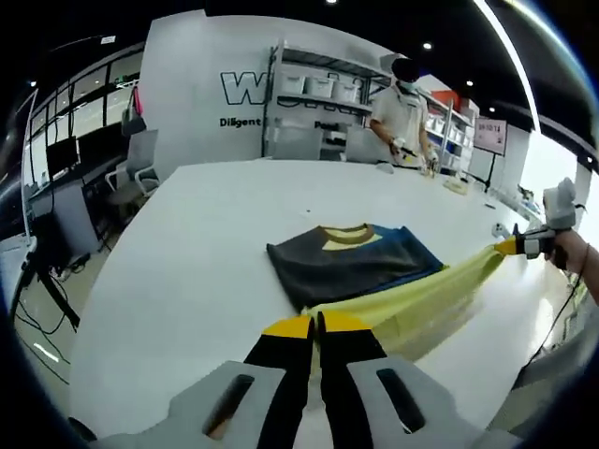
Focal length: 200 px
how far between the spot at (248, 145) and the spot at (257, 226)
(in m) 2.30 metres
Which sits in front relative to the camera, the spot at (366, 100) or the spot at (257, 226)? the spot at (257, 226)
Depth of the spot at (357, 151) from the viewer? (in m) 2.09 metres
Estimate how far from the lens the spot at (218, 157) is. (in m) 2.29 metres
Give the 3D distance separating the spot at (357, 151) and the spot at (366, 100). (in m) 1.18 metres
